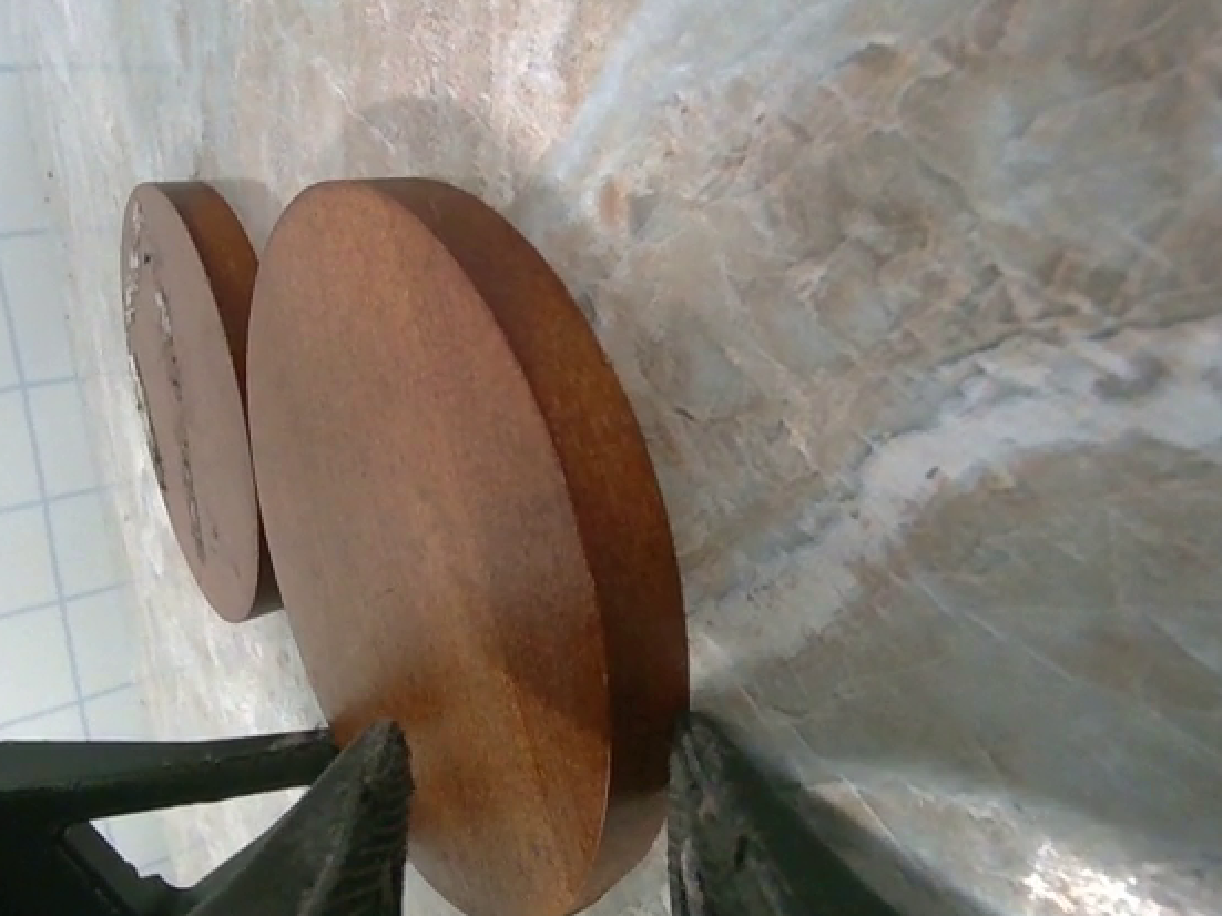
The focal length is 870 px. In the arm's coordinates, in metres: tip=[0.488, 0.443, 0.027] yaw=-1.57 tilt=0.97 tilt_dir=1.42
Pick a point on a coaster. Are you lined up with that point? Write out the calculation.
Coaster: at (449, 579)
Spot straight below the gripper: (563, 751)
Offset right in the picture ≈ -0.024 m
Offset up in the picture ≈ 0.011 m
Picture right, in the arm's axes = (cos(yaw), sin(yaw)) = (cos(-1.57), sin(-1.57)) = (0.001, -1.000)
Picture up, in the arm's axes = (-sin(yaw), cos(yaw)) = (1.000, 0.001)
Move = offset right · picture right + offset up · picture up = -0.024 · (0.001, -1.000) + 0.011 · (1.000, 0.001) = (0.011, 0.024) m
New position = tip + move = (0.488, 0.443) + (0.011, 0.024) = (0.499, 0.467) m
Distance to move = √(0.011² + 0.024²) = 0.026 m
Lined up (within 0.02 m)? 0.026 ≥ 0.02, so no
